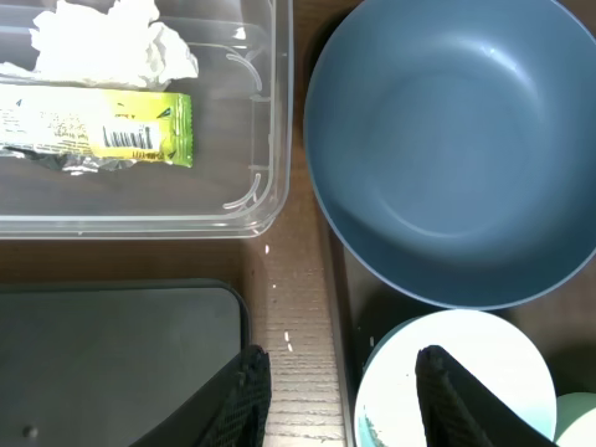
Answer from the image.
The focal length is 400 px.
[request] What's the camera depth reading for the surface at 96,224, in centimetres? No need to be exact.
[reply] I'd estimate 26 centimetres.
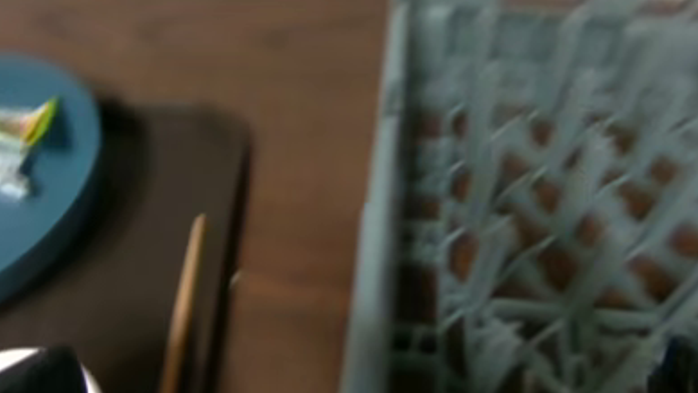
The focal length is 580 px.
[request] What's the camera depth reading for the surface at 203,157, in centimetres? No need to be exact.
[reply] I'd estimate 41 centimetres.
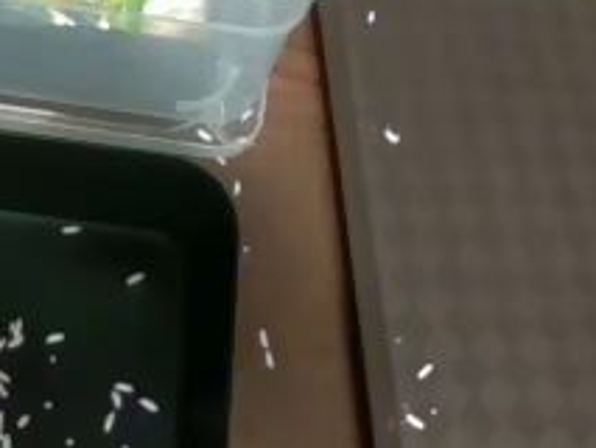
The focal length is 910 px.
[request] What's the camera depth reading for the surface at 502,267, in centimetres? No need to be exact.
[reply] I'd estimate 36 centimetres.
